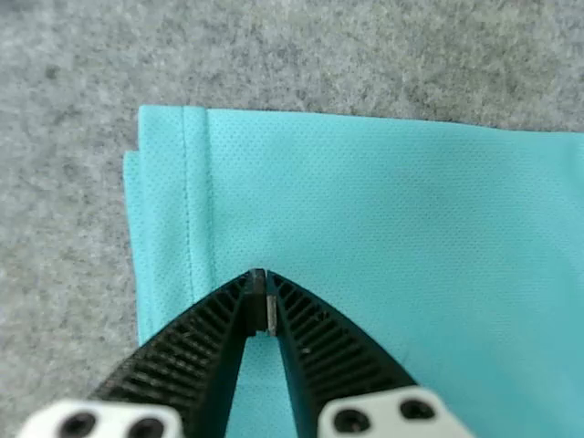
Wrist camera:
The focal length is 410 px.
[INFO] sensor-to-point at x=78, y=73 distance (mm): 133
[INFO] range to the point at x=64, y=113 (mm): 132
